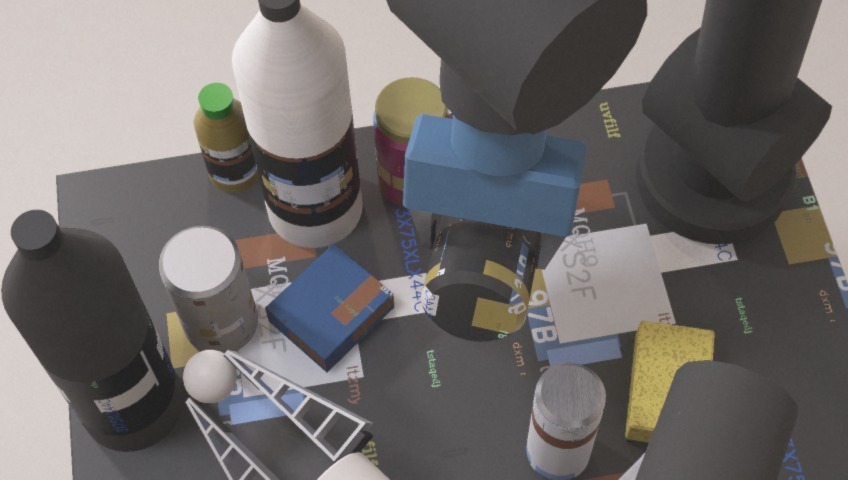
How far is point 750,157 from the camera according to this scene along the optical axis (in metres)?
1.081

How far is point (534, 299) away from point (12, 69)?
142.6 cm

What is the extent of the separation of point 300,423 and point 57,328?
0.184 meters

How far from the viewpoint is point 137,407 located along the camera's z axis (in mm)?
1054

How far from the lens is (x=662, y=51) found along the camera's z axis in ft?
7.557

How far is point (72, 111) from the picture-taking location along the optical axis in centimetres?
226.3

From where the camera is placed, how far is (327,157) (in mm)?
1089

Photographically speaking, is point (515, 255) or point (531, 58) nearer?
point (531, 58)

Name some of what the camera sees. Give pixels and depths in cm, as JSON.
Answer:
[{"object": "can", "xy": [564, 420], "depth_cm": 99.0}, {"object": "jar", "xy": [480, 278], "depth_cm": 91.7}]

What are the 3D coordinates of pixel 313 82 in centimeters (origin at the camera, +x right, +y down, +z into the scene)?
(-8.3, -11.9, 100.4)

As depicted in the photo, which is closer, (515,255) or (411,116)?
(515,255)

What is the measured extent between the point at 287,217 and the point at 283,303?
7.7cm

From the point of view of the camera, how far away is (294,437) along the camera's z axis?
1.128m

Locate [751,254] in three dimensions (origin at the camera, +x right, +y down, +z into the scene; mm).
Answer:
(296, 13, 1204)

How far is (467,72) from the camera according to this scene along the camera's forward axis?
30.50 inches

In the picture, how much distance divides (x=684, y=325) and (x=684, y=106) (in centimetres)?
19.7

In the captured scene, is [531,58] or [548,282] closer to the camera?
[531,58]

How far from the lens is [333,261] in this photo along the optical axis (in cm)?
117.3
